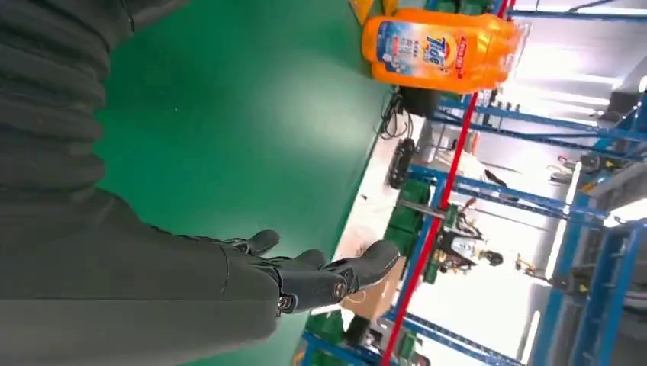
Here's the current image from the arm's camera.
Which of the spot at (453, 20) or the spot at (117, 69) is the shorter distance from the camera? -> the spot at (117, 69)
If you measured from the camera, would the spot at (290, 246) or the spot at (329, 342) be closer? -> the spot at (290, 246)
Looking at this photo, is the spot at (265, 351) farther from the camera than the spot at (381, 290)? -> no
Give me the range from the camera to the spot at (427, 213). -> 95.8 inches
